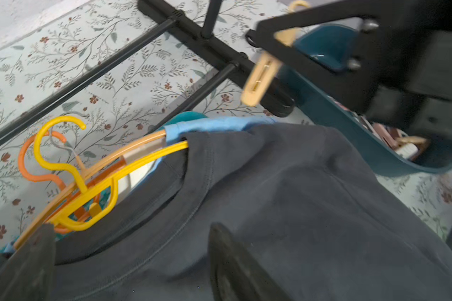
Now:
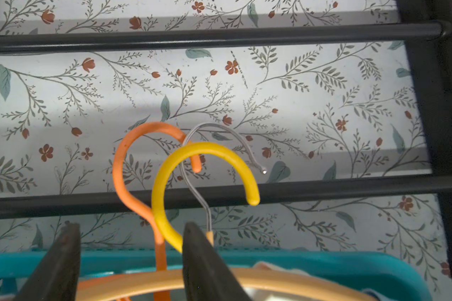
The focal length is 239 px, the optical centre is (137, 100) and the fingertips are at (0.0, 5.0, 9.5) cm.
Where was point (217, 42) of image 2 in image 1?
[73, 90]
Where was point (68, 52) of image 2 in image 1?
out of view
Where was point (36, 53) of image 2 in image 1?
out of view
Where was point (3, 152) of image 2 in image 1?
out of view
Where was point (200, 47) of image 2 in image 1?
[67, 100]
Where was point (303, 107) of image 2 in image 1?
[144, 91]
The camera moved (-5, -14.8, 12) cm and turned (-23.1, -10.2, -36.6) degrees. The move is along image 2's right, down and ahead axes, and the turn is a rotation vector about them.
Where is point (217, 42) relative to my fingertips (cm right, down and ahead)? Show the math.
In image 1: (73, 90)
Lens distortion: small
With the camera's turn undone = (73, 90) rotated by (23.1, 10.2, 36.6) degrees = (162, -34)
Disparity in y = -34 - 42 = -76 px
Pixels from centre = -34 - 100 = -134 px
Depth = (focal length * move down - pixels from centre * move ahead) / disparity = (239 * (-14.8) - (-134) * 12) / (-76) = (-3537.2 - (-1608)) / (-76) = -1929.2 / (-76) = 25.4 cm
Right of the camera ~ 8.6 cm
Down from the camera ~ -5.8 cm
Offset = (right, down, depth) - fingertips = (8.6, -5.8, 25.4) - (0.0, 5.0, 9.5) = (8.6, -10.8, 15.9) cm
Between the fingers? no
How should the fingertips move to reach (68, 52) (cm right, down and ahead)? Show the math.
In image 1: out of view, so can't triangulate
Estimated depth ~ 26.2 cm
Right of the camera ~ -7.4 cm
Down from the camera ~ -5.0 cm
Offset = (right, down, depth) - fingertips = (-7.4, -5.0, 26.2) - (0.0, 5.0, 9.5) = (-7.4, -10.0, 16.7) cm
Between the fingers? no
